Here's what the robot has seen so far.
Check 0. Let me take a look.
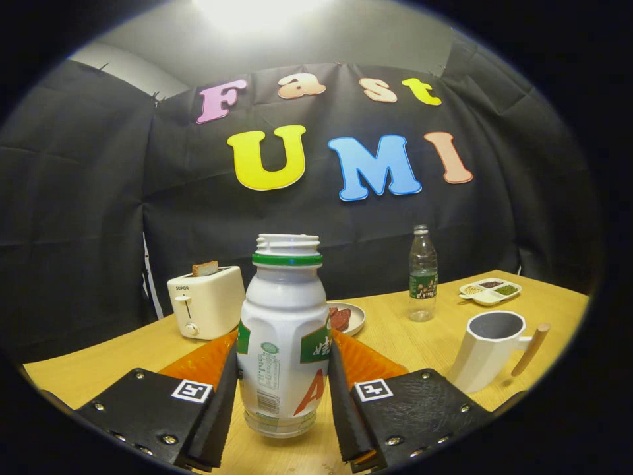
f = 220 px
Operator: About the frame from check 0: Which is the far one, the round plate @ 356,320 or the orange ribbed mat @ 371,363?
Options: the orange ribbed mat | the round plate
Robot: the round plate
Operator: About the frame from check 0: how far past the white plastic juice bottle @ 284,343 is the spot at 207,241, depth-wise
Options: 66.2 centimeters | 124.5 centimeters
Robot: 66.2 centimeters
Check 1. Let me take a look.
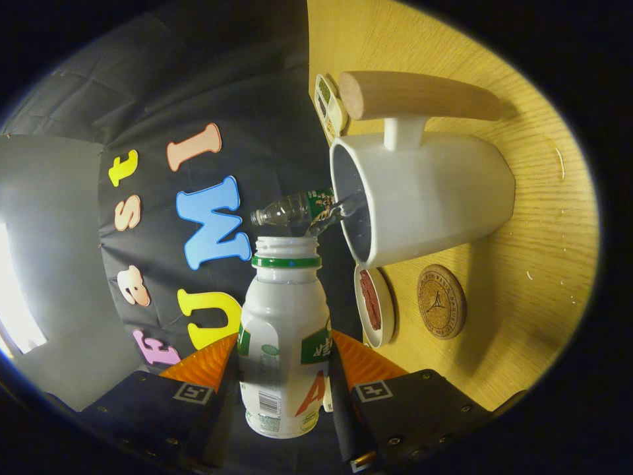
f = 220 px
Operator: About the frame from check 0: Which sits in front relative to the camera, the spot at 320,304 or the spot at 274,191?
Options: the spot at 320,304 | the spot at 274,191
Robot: the spot at 320,304
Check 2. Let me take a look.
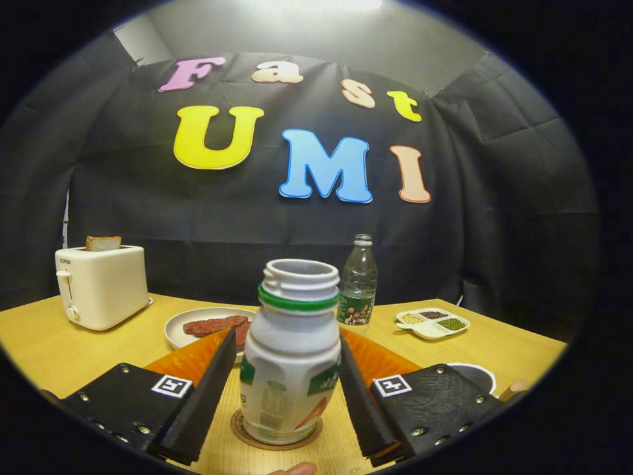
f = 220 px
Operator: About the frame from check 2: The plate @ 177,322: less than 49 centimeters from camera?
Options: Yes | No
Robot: Yes
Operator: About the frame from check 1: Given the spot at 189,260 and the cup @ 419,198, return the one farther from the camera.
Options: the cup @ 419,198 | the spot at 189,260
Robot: the spot at 189,260
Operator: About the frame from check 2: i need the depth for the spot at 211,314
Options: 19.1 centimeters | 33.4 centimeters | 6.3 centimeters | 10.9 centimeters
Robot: 33.4 centimeters
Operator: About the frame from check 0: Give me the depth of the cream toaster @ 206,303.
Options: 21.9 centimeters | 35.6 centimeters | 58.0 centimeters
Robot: 35.6 centimeters
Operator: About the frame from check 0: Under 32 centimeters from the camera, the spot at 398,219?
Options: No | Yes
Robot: No
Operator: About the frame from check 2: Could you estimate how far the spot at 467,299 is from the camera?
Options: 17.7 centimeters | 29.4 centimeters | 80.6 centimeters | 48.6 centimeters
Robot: 80.6 centimeters
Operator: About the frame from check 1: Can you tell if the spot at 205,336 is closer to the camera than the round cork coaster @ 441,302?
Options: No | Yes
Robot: No
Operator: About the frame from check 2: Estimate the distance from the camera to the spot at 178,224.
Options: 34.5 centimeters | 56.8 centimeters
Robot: 56.8 centimeters
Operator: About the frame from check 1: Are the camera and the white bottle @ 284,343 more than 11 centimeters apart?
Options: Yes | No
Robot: No
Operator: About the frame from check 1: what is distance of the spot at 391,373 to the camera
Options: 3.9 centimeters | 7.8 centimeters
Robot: 7.8 centimeters
